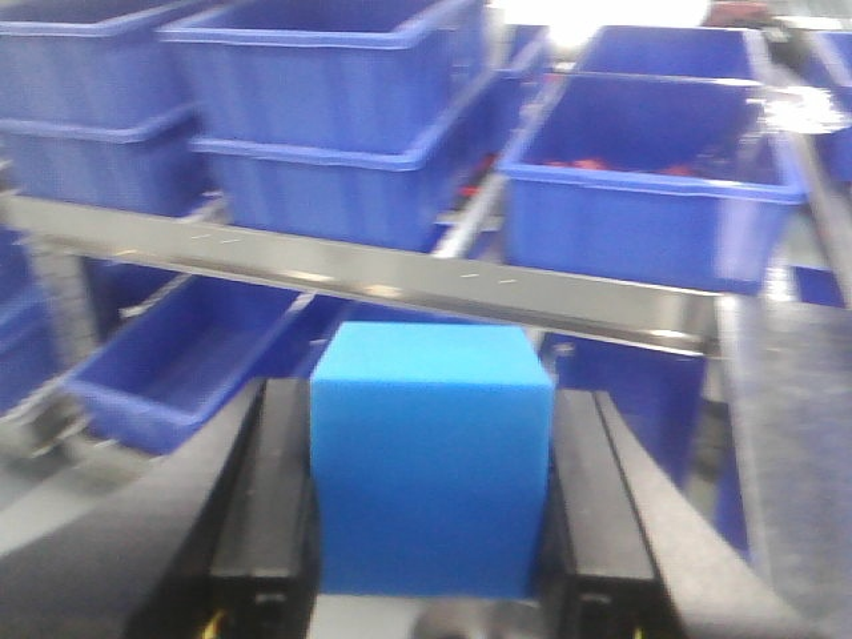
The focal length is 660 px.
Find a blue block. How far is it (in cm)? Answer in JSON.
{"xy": [433, 459], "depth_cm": 9.5}
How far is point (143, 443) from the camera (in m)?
1.479
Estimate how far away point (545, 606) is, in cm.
9.5
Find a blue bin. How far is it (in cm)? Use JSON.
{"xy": [639, 200], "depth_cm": 81.4}
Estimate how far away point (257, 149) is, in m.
0.932
